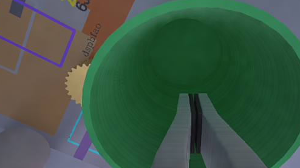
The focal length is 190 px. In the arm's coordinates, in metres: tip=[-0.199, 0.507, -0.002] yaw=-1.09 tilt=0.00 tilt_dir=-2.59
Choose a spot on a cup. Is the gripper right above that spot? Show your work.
Cup: at (196, 60)
Going straight down, the gripper lands at: (185, 69)
Gap right in the picture ~ 0.009 m
Gap up in the picture ~ 0.008 m
Picture right, in the arm's axes = (cos(yaw), sin(yaw)) = (cos(-1.09), sin(-1.09)) = (0.462, -0.887)
Picture up, in the arm's axes = (-sin(yaw), cos(yaw)) = (0.887, 0.462)
Move = gap right * picture right + gap up * picture up = 0.009 * (0.462, -0.887) + 0.008 * (0.887, 0.462) = (0.011, -0.004) m
Target = tip + move = (-0.199, 0.507) + (0.011, -0.004) = (-0.188, 0.503) m
Length of the move = sqrt(0.011**2 + (-0.004)**2) = 0.012 m
Lined up (within 0.02 m)? 0.012 < 0.02, so yes
